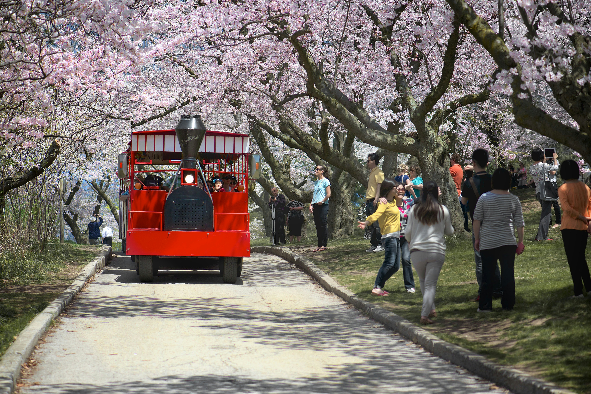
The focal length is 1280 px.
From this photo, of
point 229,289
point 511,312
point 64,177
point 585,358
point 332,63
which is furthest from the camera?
point 332,63

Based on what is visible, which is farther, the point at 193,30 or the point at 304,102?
the point at 304,102

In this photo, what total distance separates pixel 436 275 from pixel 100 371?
4.63 meters

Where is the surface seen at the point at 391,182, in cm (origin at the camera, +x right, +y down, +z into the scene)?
(134, -20, 1785)

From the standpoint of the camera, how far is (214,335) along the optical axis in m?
14.4

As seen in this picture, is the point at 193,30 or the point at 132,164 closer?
the point at 132,164

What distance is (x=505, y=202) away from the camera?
14544 mm

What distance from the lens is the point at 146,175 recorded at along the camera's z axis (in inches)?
1056

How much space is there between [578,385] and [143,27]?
436 inches

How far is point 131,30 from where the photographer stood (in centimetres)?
1859

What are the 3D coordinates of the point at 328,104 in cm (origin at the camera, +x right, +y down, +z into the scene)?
(71, -197, 2719)

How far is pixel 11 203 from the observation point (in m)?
26.6

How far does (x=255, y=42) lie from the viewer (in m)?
34.1

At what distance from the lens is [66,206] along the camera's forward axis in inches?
2979

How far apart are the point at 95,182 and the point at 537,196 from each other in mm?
47619

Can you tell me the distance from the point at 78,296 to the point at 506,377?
1087 centimetres

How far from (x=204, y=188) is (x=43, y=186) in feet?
19.4

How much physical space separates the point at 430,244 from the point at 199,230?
9.30m

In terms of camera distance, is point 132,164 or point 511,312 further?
point 132,164

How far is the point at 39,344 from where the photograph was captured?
13.3 m

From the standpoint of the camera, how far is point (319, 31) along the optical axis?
1343 inches

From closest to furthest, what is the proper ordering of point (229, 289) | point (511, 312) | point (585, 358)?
point (585, 358) < point (511, 312) < point (229, 289)

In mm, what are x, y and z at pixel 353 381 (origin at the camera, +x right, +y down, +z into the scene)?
(491, 1564, 10824)
